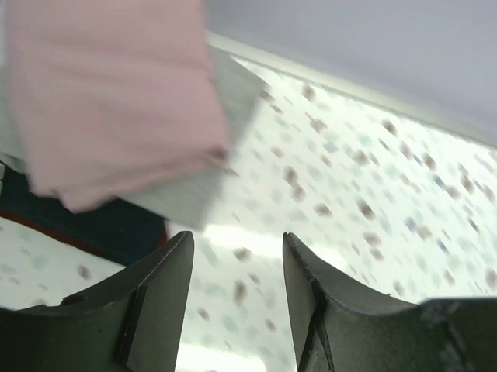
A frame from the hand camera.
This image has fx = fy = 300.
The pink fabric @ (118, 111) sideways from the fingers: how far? Best guess: 11.3 centimeters left.
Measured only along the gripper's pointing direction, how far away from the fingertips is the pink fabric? Roughly 15.3 centimeters ahead of the tips.
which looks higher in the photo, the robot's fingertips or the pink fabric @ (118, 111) In the photo, the pink fabric @ (118, 111) appears higher than the robot's fingertips.
